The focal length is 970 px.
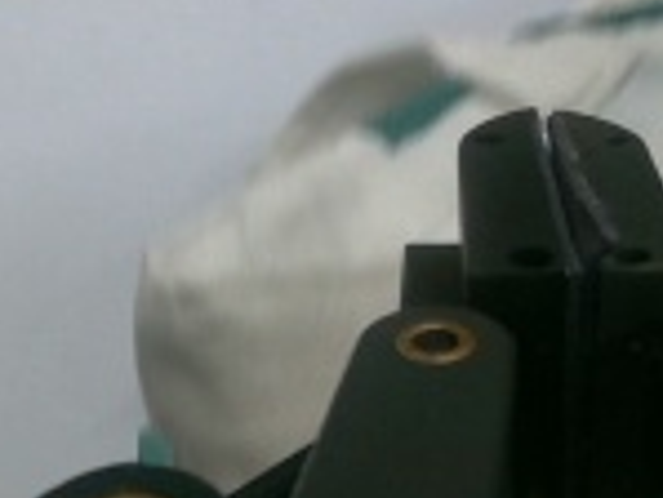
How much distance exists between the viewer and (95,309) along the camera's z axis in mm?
278

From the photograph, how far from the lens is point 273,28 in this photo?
1.215 ft

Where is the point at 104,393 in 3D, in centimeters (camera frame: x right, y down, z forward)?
(-5.7, 3.7, 26.1)

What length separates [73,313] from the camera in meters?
0.276

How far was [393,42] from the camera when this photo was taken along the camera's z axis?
37.5 centimetres

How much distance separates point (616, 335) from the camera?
82 mm

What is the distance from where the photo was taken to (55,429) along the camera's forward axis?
0.253m

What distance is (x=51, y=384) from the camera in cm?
26.1

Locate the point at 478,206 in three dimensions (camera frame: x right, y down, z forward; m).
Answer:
(0.015, -0.004, 0.094)

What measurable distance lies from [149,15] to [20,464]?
18.2 cm

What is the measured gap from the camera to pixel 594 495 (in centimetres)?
8.7

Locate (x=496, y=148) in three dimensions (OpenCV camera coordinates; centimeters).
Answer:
(1.9, -1.1, 10.8)

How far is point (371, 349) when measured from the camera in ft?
0.253
